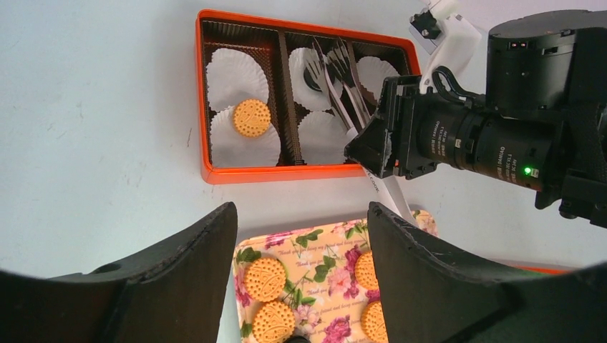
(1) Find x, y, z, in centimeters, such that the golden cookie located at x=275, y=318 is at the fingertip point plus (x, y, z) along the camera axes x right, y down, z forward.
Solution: (-3.1, 14.3, 18.8)
